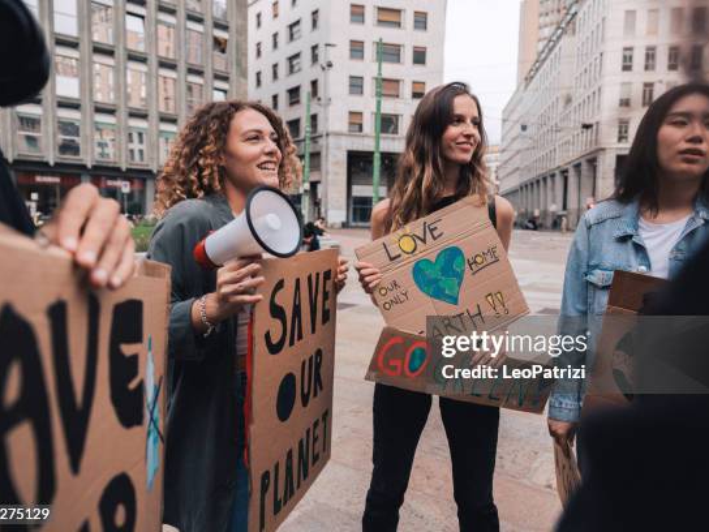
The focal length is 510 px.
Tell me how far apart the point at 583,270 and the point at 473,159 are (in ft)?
2.04

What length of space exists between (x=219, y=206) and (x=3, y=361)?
116 centimetres

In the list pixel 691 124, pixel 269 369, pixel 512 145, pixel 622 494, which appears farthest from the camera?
pixel 512 145

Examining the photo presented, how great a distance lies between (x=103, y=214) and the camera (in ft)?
2.31

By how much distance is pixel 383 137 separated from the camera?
3247 centimetres

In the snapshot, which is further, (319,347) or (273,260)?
(319,347)

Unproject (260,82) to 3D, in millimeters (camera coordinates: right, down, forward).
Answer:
(-7474, -14483, 40250)

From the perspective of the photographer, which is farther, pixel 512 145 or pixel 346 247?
pixel 346 247

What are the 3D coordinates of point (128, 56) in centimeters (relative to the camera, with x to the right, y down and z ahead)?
(-1078, -997, 2427)

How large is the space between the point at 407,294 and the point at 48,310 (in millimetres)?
1312

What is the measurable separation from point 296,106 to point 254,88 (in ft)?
23.1

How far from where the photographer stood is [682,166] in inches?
58.1

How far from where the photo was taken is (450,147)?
1.96 metres

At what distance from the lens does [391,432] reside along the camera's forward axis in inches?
70.9

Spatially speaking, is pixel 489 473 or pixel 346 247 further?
pixel 346 247

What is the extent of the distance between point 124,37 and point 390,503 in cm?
2722

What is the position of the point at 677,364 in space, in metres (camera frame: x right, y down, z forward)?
(0.31, 0.09, 0.49)

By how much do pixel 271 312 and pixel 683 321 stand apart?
39.3 inches

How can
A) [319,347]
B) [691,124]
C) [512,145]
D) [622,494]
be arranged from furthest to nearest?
[512,145]
[319,347]
[691,124]
[622,494]

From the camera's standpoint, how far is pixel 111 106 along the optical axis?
24125mm

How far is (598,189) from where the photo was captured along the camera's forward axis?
913 millimetres

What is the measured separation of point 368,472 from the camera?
2.65 m

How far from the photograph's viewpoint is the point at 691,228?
154cm
